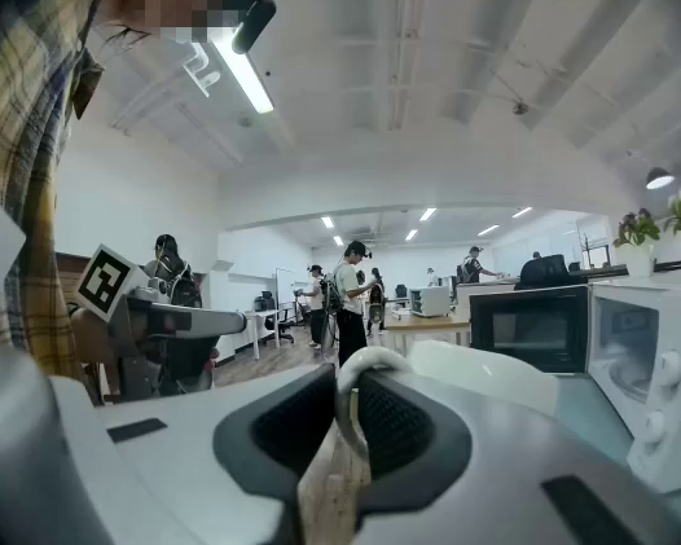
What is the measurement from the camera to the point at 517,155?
234.0 cm

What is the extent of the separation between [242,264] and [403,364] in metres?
3.952

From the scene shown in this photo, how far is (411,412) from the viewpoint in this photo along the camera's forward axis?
0.208 feet

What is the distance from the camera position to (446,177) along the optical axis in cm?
255.1

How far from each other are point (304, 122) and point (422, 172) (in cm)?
187.6

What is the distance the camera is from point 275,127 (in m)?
2.340

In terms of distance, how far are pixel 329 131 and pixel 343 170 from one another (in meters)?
0.672

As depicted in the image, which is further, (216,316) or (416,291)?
(416,291)

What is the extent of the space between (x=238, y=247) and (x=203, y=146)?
6.022 ft

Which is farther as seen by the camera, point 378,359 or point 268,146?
point 268,146

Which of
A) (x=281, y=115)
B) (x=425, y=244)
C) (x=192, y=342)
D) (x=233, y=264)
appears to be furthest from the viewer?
(x=425, y=244)

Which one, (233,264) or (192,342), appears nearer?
(192,342)

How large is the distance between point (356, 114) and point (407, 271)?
3915 millimetres

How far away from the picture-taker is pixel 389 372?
94 mm

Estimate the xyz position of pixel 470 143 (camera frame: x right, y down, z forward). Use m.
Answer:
(2.117, -2.139, 2.464)

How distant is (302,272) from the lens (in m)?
5.425

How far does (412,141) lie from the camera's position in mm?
2585

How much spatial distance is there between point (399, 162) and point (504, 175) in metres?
1.841

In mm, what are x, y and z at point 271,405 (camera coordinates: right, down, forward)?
(-26, 49, 62)

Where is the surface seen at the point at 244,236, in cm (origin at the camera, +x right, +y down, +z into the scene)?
(-191.7, -71.3, 364.7)

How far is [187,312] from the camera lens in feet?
0.575

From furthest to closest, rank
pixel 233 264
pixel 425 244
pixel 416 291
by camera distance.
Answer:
pixel 425 244, pixel 233 264, pixel 416 291

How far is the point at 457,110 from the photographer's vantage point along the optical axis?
7.342 ft
